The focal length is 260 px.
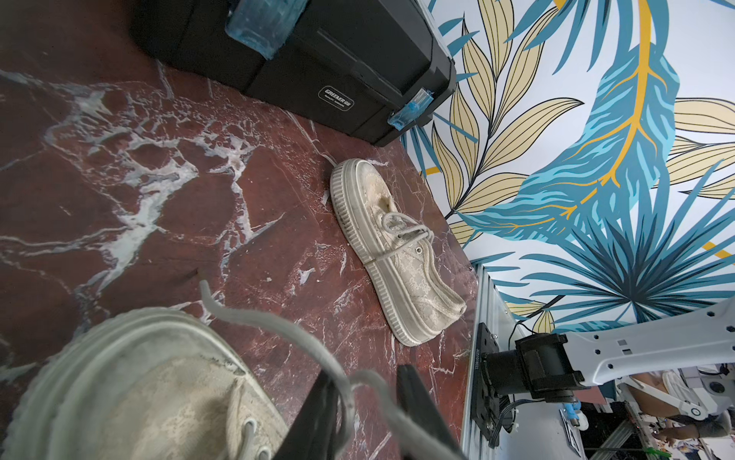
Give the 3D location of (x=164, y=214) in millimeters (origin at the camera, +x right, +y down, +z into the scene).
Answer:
(-153, -10, 194)

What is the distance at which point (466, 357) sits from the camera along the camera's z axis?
460 mm

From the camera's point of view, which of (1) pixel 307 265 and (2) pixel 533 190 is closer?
(1) pixel 307 265

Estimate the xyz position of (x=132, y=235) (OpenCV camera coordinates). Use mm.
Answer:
(-160, 4, 175)

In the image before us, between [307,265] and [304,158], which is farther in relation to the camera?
[304,158]

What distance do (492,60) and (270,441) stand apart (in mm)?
689

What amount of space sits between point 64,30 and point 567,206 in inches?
31.66

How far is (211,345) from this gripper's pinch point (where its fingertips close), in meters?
0.100

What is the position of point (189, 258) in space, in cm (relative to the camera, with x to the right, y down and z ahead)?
(-13.5, 2.1, 19.6)

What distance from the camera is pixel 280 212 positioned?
0.906 ft

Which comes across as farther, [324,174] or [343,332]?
[324,174]

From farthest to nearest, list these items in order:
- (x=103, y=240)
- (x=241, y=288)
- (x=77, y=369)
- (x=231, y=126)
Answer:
(x=231, y=126) > (x=241, y=288) > (x=103, y=240) > (x=77, y=369)

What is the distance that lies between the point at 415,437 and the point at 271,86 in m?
0.334

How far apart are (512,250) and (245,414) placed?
2.336ft

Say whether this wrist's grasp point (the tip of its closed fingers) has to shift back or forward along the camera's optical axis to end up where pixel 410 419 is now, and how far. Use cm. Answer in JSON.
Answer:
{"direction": "back", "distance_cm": 2.4}

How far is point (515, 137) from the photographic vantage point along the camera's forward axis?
58.7 cm

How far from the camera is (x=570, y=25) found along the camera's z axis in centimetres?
48.2

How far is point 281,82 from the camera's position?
29.8 cm

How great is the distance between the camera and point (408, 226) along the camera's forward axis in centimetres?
34.4

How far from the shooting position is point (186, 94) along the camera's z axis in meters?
0.247

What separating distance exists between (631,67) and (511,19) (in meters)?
0.231

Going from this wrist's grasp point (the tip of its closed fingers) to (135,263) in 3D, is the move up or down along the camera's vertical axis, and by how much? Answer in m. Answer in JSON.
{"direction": "up", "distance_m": 0.029}

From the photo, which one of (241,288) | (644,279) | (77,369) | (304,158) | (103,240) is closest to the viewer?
(77,369)

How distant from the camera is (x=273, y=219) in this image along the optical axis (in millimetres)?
266

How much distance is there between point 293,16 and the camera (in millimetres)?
226

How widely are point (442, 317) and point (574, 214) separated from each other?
0.493 meters

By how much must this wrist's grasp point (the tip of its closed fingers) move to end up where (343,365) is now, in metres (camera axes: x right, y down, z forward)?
(-0.024, 0.080, 0.167)
